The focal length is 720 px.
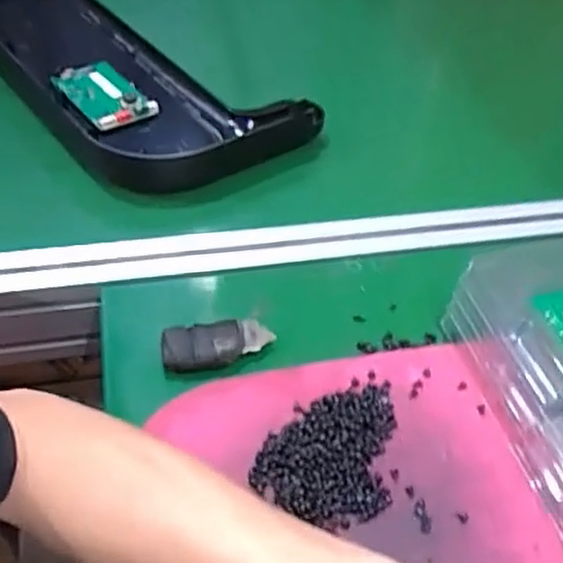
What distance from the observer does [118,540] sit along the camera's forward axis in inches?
13.29

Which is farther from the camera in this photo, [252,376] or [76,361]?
[76,361]

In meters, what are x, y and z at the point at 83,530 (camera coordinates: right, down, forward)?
(-0.094, 0.117, 0.345)

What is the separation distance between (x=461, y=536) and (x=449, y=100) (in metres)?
1.04

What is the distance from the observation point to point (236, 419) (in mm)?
435

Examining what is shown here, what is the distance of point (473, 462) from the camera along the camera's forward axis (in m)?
0.43

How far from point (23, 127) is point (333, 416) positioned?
1.352 feet

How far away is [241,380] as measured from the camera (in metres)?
0.46

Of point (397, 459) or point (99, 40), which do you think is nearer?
point (397, 459)

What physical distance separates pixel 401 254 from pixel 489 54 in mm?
813

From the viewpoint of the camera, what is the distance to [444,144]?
1352 mm

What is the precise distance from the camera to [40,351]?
562mm

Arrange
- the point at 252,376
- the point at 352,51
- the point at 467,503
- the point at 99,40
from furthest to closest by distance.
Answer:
the point at 352,51 → the point at 99,40 → the point at 252,376 → the point at 467,503

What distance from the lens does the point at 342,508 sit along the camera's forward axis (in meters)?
0.40

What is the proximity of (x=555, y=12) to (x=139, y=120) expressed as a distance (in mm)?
814

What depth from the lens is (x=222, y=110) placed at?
0.67 metres

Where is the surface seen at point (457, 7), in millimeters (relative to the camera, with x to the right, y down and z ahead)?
(287, -447, 1164)

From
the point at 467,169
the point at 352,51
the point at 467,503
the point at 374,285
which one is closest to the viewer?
the point at 467,503

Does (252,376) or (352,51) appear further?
(352,51)

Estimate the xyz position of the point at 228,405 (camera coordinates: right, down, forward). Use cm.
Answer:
(-3.2, 7.5, 44.2)

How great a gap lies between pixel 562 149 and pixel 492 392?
999mm

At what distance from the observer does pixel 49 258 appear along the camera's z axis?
538mm

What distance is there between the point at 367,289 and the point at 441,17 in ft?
2.67
